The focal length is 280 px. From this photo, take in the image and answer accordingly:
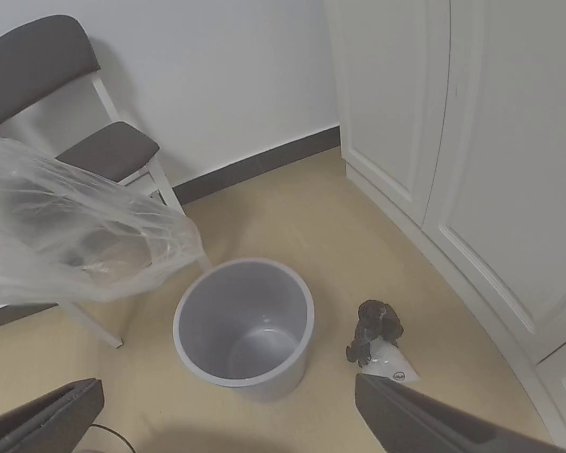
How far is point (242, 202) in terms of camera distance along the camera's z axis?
3.310ft

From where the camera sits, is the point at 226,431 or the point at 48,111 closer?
the point at 226,431

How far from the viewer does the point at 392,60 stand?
53.1 centimetres

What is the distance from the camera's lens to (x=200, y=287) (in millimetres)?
467

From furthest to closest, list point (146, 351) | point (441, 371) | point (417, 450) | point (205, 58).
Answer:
1. point (205, 58)
2. point (146, 351)
3. point (441, 371)
4. point (417, 450)

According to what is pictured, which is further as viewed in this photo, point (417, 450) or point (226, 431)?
point (226, 431)

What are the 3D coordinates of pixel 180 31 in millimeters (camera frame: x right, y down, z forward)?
(-281, -594, 693)

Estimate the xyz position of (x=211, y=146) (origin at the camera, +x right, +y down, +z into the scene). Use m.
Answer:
(-0.254, -0.296, 0.972)

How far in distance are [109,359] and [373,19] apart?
3.452ft

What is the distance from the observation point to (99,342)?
64.3cm

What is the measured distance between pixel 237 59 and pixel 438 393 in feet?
3.418

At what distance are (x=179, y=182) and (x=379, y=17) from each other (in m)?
0.835

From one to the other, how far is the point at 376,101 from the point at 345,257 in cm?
40.7

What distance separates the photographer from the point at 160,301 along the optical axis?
2.407 ft

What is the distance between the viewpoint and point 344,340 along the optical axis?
23.49 inches

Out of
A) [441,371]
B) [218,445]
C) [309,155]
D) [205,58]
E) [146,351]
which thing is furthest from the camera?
[309,155]

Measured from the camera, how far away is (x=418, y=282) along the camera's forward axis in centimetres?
67.5

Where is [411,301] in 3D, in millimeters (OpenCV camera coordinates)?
(316, 174, 643)

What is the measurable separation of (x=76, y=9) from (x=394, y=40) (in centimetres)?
82.4

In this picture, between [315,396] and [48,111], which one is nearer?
[315,396]

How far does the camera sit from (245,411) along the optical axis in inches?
19.74

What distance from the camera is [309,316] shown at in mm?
393

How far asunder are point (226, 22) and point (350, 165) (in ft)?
1.996
